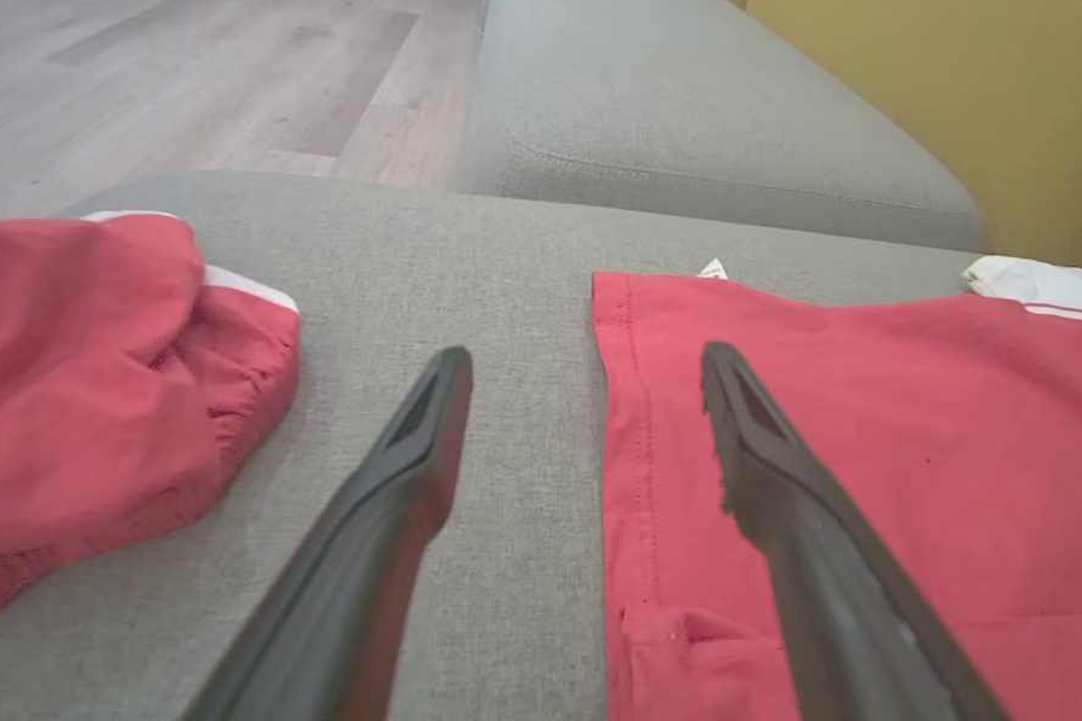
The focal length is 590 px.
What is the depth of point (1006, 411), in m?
0.251
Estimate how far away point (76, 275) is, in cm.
16.2
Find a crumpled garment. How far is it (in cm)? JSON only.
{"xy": [16, 396], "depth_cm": 13.9}
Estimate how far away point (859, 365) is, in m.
0.263
